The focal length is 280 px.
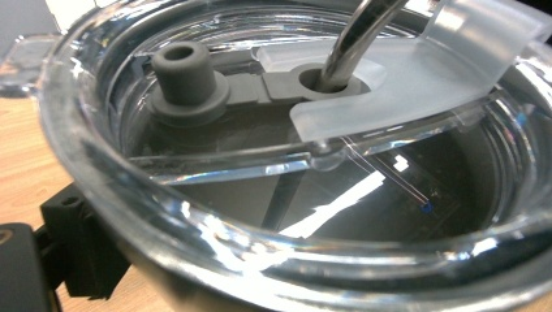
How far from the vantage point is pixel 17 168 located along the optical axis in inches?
11.57

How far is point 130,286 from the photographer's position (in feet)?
0.736

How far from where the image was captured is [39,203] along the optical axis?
26.7 cm

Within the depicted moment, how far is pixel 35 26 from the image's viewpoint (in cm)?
136.1

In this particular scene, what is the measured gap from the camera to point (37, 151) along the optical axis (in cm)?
31.4

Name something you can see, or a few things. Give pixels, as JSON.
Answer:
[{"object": "blurred clear plastic tumbler lid", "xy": [363, 215]}]

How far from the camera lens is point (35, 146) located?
1.049 feet
